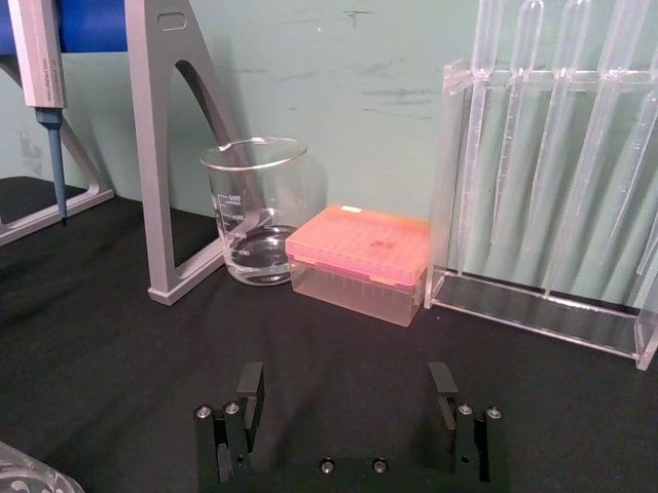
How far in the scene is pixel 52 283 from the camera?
401mm

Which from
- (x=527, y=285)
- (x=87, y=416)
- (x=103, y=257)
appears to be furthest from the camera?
(x=103, y=257)

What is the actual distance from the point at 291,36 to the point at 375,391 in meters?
0.303

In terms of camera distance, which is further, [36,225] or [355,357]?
[36,225]

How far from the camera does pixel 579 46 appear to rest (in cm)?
25.3

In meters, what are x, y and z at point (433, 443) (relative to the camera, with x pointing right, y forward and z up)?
(0.062, 0.232, -0.113)

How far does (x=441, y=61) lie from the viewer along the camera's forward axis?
0.306m

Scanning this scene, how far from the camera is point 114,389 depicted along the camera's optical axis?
279mm

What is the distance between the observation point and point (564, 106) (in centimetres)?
27.4

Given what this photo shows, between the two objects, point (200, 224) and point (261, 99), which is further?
point (200, 224)

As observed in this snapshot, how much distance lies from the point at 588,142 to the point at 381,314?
0.192m

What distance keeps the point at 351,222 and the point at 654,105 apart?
0.739 ft

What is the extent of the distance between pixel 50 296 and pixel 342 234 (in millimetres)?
284

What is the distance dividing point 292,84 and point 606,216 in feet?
0.931

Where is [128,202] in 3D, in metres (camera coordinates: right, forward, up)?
(-0.285, 0.578, 0.063)

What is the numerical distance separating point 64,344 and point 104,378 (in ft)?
0.208

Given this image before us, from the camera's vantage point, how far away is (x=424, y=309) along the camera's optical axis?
1.102ft

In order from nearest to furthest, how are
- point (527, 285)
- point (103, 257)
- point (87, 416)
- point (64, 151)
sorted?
point (87, 416)
point (527, 285)
point (103, 257)
point (64, 151)

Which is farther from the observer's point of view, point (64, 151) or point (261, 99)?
point (64, 151)

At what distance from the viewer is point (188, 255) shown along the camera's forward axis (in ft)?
1.421

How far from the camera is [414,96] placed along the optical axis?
0.328 m

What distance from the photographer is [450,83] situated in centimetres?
25.5

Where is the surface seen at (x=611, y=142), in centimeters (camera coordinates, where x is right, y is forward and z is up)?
(19.4, 27.3, 7.1)
